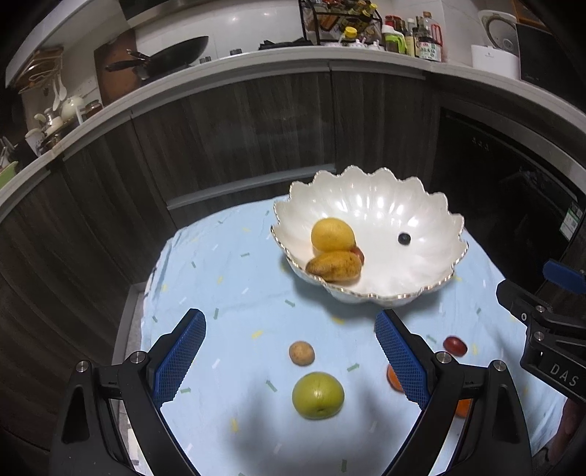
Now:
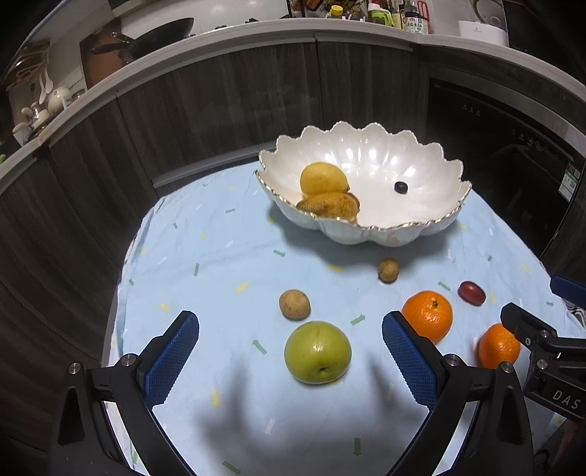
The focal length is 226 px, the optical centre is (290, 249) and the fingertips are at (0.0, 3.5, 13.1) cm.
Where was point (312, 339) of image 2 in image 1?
[314, 387]
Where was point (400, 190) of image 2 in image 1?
[403, 242]
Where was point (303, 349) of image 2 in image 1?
[307, 395]
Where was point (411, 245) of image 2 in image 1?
[405, 305]
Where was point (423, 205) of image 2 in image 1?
[423, 257]
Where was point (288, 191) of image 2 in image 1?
[300, 242]
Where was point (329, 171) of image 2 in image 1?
[338, 229]
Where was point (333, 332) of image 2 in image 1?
[331, 382]
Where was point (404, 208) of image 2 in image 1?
[405, 260]
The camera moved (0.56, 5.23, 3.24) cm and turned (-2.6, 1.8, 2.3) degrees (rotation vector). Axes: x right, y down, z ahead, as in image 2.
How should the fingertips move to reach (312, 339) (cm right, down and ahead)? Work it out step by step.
In image 1: (314, 387)
Lens distortion: too large to triangulate
Depth ≈ 13.9 cm
Right of the camera ≈ 1.5 cm
Down from the camera ≈ 5.9 cm
Offset = (right, down, depth) - fingertips = (1.5, 5.9, 13.9) - (0.0, 3.5, 13.1) = (1.5, 2.4, 0.8) cm
If I closed now, would that point be between the fingertips? no
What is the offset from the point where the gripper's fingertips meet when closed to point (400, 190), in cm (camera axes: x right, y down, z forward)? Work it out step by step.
In image 1: (403, 242)
Lens distortion: too large to triangulate
Depth ≈ 29.1 cm
Right of the camera ≈ 16.0 cm
Down from the camera ≈ -8.5 cm
Offset = (right, down, depth) - fingertips = (16.0, -8.5, 29.1) - (0.0, 3.5, 13.1) = (16.0, -12.0, 16.0) cm
If I closed now, would that point be between the fingertips? no
